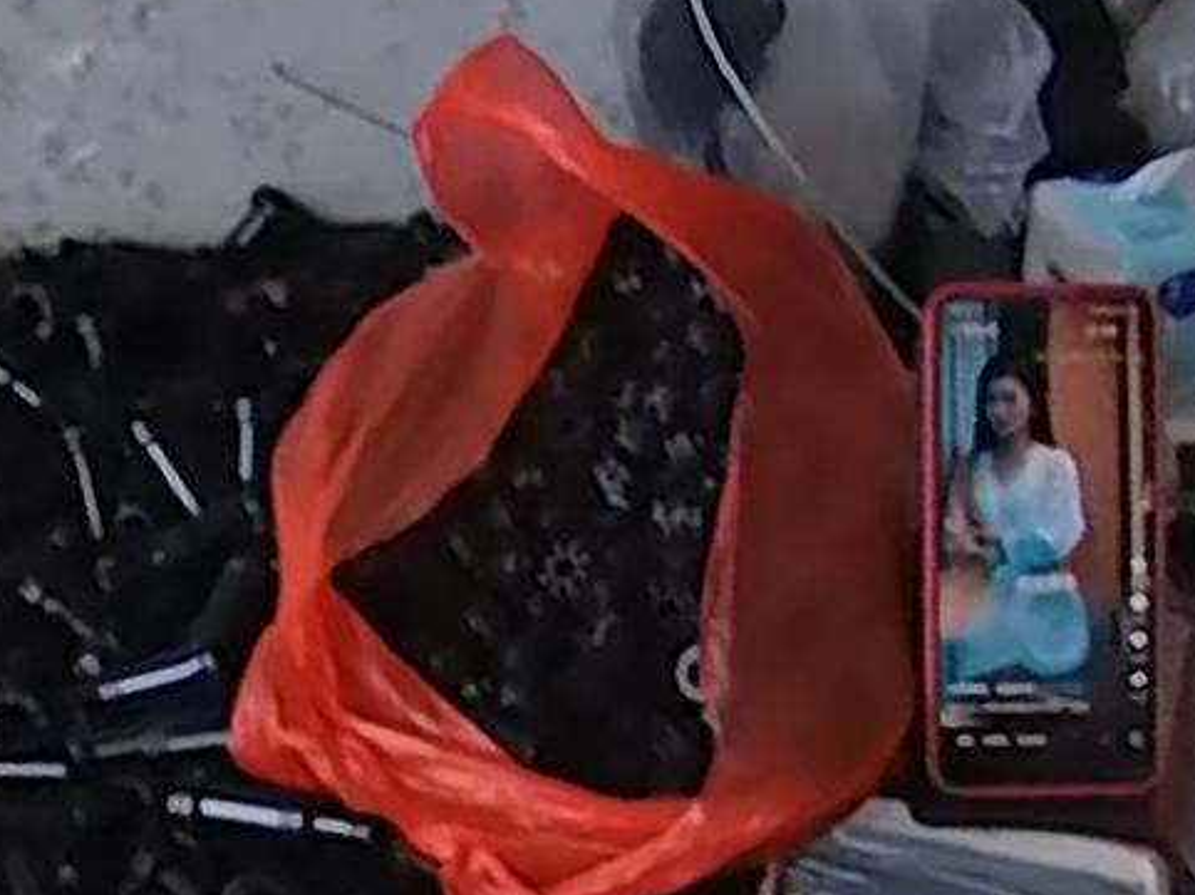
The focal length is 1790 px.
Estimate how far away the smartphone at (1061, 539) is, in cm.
58.1
